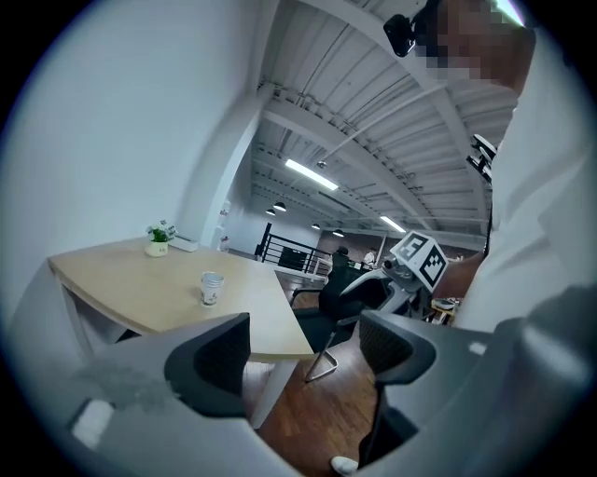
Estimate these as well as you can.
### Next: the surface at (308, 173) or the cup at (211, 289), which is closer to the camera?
The cup at (211, 289) sits closer.

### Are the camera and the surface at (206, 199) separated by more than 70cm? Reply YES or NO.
YES.

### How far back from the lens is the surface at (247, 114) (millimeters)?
Roughly 1297mm from the viewpoint.

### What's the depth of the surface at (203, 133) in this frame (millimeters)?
Roughly 945mm from the viewpoint.

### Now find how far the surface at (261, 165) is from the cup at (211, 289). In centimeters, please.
approx 426.9cm

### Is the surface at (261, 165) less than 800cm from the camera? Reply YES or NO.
YES.

